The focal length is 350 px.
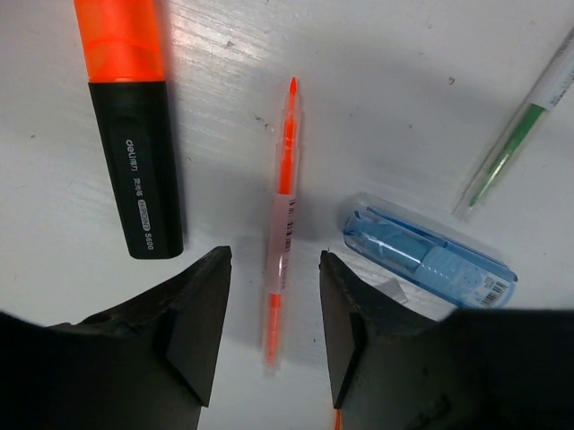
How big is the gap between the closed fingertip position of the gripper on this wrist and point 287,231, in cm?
1.5

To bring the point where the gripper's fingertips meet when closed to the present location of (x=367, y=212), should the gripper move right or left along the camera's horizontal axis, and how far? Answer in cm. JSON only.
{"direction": "right", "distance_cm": 4.1}

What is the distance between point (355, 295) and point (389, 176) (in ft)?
0.248

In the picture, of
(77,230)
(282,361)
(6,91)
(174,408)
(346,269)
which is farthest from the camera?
(282,361)

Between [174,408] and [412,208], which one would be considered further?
[412,208]

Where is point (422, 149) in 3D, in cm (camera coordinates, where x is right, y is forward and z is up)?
(5.7, 14.8, 2.9)

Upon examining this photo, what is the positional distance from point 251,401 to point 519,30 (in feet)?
0.708

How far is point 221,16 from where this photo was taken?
130 millimetres

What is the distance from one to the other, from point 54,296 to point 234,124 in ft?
0.405

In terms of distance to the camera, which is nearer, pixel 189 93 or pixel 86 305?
pixel 189 93

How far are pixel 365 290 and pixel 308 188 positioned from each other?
6.7cm

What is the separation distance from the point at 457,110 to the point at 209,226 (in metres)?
0.116

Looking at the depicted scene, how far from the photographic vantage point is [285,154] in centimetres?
14.8

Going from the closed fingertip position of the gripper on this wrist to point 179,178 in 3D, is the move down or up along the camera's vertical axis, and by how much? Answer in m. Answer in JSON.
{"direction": "up", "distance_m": 0.034}

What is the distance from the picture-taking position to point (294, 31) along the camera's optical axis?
0.433ft

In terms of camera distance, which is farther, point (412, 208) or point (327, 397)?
point (327, 397)

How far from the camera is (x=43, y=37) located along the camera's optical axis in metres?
0.131

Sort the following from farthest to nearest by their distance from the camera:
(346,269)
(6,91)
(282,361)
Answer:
(282,361) > (6,91) > (346,269)

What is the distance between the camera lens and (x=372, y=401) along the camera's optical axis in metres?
0.064

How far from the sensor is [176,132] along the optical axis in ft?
0.473

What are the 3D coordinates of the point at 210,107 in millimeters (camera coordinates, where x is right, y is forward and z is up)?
(-31, 141, 44)

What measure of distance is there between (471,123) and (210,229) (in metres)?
0.121

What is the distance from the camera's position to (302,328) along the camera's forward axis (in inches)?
7.07

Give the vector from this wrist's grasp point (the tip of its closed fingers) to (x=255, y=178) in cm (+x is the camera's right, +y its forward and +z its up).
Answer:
(-0.8, 0.2, 3.4)

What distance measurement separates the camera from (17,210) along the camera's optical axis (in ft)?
0.508

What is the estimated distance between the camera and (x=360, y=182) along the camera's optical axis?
153 mm

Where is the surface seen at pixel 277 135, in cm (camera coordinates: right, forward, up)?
(-0.4, 14.5, 3.4)
